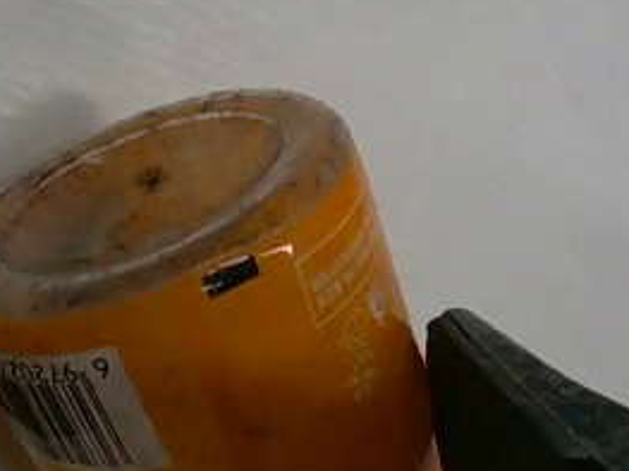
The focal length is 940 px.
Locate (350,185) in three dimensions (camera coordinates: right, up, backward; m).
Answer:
(0.004, 0.006, -0.121)

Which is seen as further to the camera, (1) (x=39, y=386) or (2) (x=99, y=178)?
(2) (x=99, y=178)

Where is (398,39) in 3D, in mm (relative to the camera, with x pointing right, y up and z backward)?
(19, 46, -223)

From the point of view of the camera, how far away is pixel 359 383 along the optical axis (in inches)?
4.86

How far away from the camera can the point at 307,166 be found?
12.2 cm

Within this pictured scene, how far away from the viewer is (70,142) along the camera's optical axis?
169mm

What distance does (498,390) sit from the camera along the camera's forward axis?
0.372 feet

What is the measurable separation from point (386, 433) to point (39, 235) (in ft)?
0.184

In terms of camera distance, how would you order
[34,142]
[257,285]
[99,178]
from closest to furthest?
[257,285] < [99,178] < [34,142]

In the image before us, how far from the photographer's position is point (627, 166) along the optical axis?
0.288 m

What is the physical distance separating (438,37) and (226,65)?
0.214ft

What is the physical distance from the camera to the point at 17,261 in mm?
126

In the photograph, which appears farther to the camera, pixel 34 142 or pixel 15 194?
pixel 34 142

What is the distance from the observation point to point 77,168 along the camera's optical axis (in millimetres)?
145

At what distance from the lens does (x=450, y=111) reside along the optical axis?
0.236 m

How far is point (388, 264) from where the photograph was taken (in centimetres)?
13.4

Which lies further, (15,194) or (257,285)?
(15,194)

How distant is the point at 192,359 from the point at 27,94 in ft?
0.248

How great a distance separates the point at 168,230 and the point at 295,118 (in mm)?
28

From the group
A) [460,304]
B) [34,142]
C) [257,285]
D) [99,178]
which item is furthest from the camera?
[460,304]

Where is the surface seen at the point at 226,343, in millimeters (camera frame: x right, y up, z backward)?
(-11, -13, -111)

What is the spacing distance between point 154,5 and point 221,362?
3.65 inches

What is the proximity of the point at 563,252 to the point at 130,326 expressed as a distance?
18.5 cm
